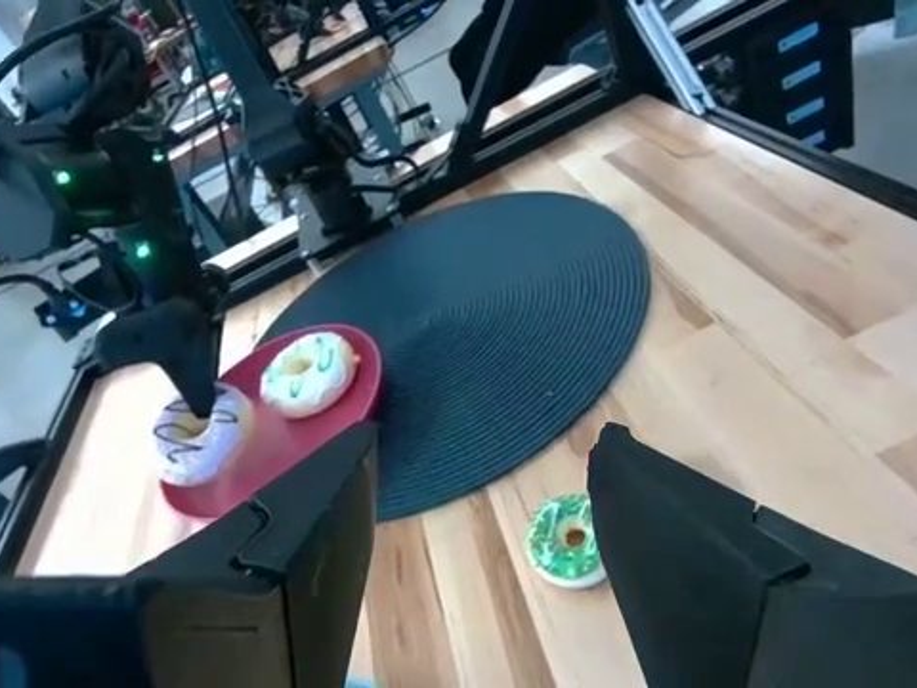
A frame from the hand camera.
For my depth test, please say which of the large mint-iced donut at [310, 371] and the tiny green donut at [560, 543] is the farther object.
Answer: the large mint-iced donut
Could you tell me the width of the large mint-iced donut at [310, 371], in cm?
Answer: 7.6 cm
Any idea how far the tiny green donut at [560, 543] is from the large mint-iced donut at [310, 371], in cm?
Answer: 25.7 cm
